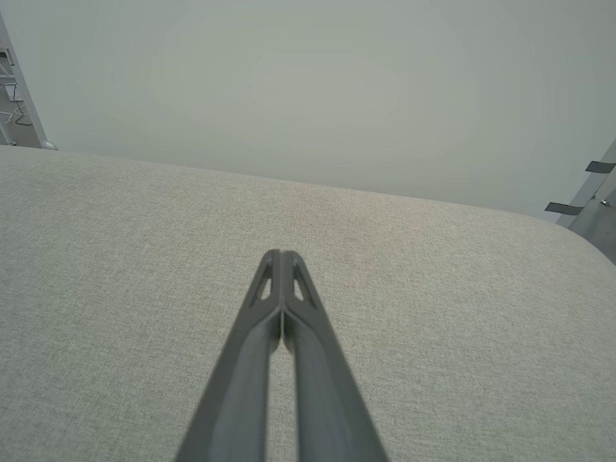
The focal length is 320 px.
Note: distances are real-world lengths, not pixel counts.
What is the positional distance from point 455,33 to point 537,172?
304 mm

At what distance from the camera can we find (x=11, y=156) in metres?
0.42

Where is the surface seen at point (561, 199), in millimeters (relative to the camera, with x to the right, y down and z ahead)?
(486, -60, 654)

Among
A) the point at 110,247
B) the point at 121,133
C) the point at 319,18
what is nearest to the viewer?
the point at 110,247

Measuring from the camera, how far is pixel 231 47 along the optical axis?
549mm

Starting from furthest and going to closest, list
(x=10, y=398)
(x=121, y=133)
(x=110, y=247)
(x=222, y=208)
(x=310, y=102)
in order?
(x=121, y=133) → (x=310, y=102) → (x=222, y=208) → (x=110, y=247) → (x=10, y=398)

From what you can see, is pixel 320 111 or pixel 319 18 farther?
pixel 320 111

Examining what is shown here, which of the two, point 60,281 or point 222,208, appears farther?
point 222,208

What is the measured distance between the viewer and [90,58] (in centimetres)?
58.8

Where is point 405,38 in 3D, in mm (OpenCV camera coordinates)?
(155, -305, 515)

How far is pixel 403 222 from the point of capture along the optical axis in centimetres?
40.6

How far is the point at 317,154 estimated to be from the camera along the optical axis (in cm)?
65.5

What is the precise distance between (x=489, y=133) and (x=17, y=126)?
76.64 inches

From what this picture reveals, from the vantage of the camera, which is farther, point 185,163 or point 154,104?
point 185,163

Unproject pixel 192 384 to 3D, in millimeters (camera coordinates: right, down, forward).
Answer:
(-79, 106, 208)

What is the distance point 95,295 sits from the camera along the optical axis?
24.6 centimetres

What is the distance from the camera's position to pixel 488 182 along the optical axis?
2.130ft

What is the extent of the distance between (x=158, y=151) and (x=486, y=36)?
65.7 cm

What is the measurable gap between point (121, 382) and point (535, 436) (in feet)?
0.92

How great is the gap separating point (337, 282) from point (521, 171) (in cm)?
51.8

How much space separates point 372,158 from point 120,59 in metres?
0.54

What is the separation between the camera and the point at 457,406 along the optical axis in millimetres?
228

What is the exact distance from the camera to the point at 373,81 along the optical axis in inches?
22.03
